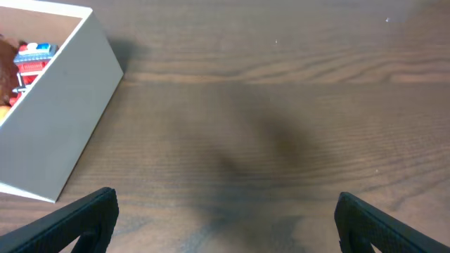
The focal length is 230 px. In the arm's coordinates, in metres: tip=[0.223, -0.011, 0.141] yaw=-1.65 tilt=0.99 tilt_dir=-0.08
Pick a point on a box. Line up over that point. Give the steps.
Box: at (47, 125)
Spot straight below the gripper: (222, 242)
Offset right in the image ≈ -0.163 m
Offset up in the image ≈ 0.088 m
Image right, in the arm's axes = (cos(yaw), sin(yaw)) = (cos(-1.65), sin(-1.65)) = (-0.079, -0.997)
Image up, in the arm's axes = (-sin(yaw), cos(yaw)) = (0.997, -0.079)
Move = offset right × image right + offset up × image up = -0.163 × (-0.079, -0.997) + 0.088 × (0.997, -0.079) = (0.101, 0.156) m
Target = tip + move = (0.223, -0.011) + (0.101, 0.156) = (0.324, 0.145) m
Length of the move = √(0.101² + 0.156²) = 0.186 m
Lined up already (within 0.02 m)? 0.186 ≥ 0.02, so no
